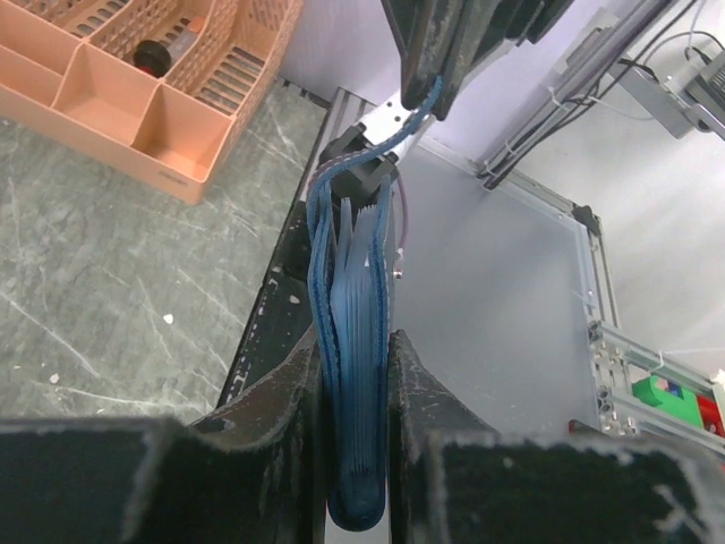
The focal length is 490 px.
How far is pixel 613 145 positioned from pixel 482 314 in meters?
0.585

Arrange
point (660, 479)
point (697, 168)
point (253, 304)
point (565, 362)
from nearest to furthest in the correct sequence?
point (660, 479) < point (253, 304) < point (565, 362) < point (697, 168)

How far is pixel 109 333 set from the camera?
1.507ft

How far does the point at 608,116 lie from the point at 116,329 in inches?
37.19

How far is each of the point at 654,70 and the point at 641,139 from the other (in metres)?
0.342

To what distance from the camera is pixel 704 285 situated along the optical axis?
4.482 feet

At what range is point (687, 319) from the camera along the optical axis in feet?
4.939

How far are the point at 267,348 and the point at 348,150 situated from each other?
22.6cm

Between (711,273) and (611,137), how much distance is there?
0.642 meters

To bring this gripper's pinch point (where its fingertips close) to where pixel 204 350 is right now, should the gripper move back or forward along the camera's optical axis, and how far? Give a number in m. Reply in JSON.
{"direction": "forward", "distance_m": 0.340}

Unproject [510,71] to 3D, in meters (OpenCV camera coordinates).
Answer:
(0.230, -0.310, 0.747)

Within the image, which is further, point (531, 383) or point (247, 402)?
point (531, 383)

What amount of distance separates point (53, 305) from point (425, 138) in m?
0.603

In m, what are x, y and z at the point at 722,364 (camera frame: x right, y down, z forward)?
(1.294, 0.332, 1.682)

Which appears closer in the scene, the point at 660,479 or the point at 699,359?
the point at 660,479

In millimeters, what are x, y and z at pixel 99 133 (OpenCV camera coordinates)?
(-271, -143, 515)

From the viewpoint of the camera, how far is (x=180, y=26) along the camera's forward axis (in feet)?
2.303

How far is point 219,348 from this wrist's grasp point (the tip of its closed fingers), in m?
0.381

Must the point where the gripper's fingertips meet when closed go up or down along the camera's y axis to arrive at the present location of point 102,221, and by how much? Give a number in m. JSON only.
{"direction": "up", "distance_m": 0.070}

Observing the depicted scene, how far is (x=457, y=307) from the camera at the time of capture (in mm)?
674

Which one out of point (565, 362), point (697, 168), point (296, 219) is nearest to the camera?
point (296, 219)

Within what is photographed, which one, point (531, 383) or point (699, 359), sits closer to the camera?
point (531, 383)

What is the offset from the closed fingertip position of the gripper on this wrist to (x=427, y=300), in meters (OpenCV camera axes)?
(0.087, 0.020, 0.506)

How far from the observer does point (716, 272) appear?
1319 millimetres

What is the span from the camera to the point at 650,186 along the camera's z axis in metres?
1.089

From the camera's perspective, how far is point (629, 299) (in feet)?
4.700

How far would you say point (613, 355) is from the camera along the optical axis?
0.769 metres
